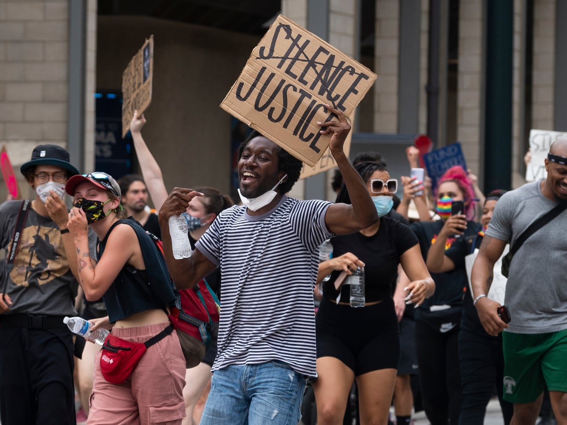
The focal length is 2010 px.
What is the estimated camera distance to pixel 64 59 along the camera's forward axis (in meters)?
25.7

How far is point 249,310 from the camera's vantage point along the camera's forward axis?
8.93 metres

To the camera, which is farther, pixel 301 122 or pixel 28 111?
pixel 28 111

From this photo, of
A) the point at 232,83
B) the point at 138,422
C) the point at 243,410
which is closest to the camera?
the point at 243,410

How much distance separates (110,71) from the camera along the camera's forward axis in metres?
37.2

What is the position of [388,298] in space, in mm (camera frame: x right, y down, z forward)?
(656, 540, 12549)

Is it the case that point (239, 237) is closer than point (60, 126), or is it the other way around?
point (239, 237)

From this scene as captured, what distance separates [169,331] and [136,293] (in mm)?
334

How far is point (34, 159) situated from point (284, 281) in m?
4.01

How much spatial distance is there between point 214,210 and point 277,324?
21.7 ft

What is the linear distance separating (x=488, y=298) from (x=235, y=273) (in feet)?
11.7

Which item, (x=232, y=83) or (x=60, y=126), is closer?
(x=60, y=126)

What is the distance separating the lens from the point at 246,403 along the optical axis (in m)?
8.99

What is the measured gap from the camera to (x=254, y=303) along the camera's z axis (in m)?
8.93

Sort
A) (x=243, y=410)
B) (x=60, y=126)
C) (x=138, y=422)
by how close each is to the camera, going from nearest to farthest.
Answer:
(x=243, y=410) < (x=138, y=422) < (x=60, y=126)

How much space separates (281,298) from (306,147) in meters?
0.75

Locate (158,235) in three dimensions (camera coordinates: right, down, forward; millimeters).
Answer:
(-1002, 186, 16107)

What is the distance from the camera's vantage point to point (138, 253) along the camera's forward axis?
10.5 metres

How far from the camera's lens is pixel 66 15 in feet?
84.6

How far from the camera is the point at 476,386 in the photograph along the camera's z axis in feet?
47.3

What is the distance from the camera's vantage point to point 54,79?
84.4ft

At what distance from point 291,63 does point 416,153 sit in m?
10.8

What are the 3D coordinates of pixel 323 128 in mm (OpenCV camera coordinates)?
(184, -380, 9141)
